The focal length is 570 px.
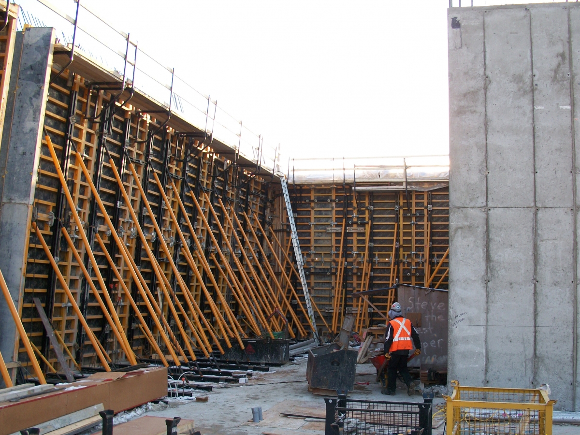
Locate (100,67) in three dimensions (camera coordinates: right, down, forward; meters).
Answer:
(-3.47, -2.74, 10.41)

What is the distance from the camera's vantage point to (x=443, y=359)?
37.0 feet

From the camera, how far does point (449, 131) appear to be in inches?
355

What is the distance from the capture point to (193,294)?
1480 cm

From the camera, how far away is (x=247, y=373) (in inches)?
451

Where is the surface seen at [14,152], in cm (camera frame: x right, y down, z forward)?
(-425, -101, 878)

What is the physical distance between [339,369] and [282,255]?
32.5 feet

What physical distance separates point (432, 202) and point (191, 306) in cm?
954

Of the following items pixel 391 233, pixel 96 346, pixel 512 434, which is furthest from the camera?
pixel 391 233

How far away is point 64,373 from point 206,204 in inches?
280

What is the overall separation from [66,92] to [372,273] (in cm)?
1126

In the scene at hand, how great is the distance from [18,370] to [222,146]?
8.13m

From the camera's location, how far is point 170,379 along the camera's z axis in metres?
10.1

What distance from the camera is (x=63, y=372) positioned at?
31.7 ft

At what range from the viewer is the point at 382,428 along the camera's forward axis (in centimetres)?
694

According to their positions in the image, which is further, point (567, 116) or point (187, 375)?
point (187, 375)

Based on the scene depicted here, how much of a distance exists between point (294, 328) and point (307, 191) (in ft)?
15.3

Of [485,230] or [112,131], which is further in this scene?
[112,131]

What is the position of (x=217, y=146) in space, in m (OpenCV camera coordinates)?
(-1.96, -1.92, 15.38)

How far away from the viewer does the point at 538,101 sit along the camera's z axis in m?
8.79

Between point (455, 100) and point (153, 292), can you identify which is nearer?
point (455, 100)

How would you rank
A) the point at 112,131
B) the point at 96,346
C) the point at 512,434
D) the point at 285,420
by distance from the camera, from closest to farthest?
1. the point at 512,434
2. the point at 285,420
3. the point at 96,346
4. the point at 112,131

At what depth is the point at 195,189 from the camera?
48.5 ft
